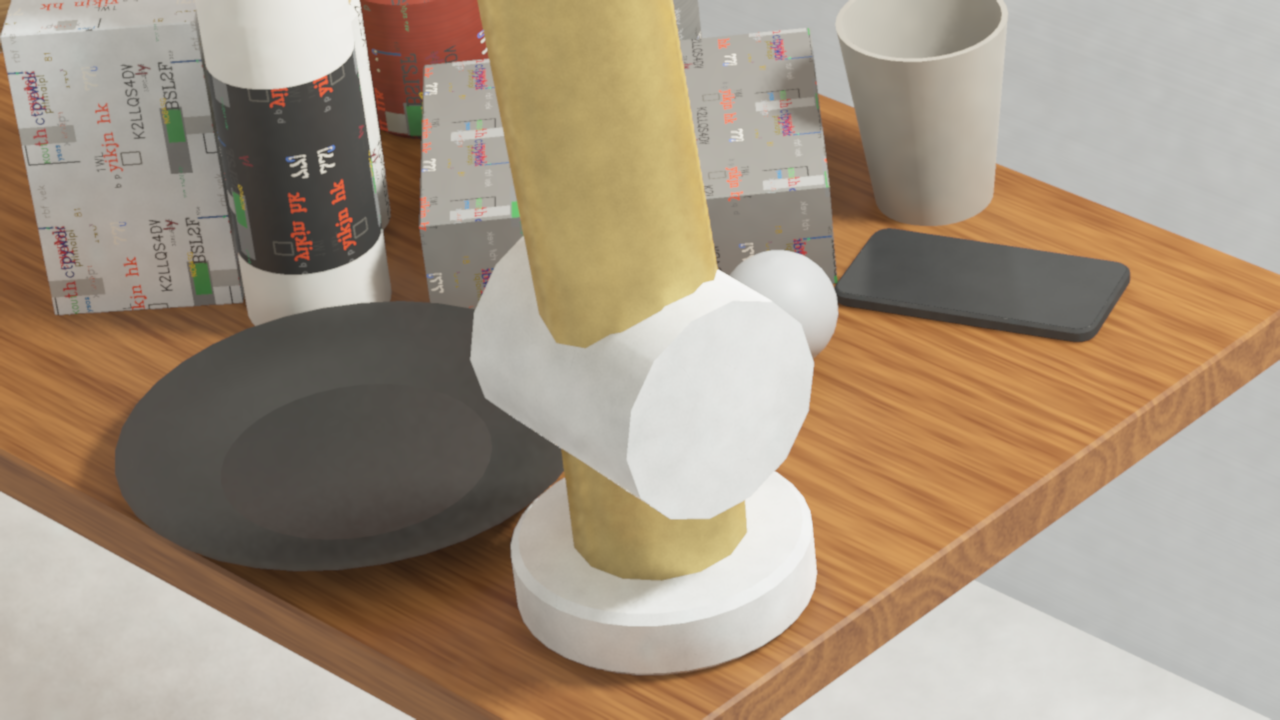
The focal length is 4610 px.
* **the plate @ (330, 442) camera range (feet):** 7.5
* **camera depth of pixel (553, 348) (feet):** 6.8
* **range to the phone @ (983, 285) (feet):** 7.7
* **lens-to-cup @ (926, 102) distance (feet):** 7.8
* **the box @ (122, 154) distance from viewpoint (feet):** 7.8
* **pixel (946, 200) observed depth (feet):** 7.9
